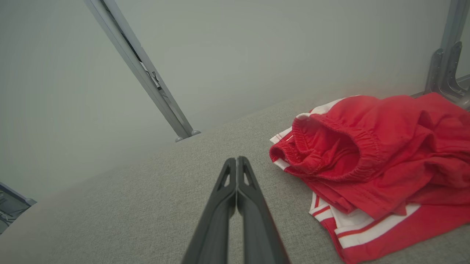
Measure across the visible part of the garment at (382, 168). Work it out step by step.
True size ≈ 17.6 cm
Endpoints: (354, 96), (412, 244)
Apparent size = √((412 − 354)² + (244 − 96)²) = 159 px
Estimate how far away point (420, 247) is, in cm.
14.9
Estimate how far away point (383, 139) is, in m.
0.161
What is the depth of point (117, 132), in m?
0.740
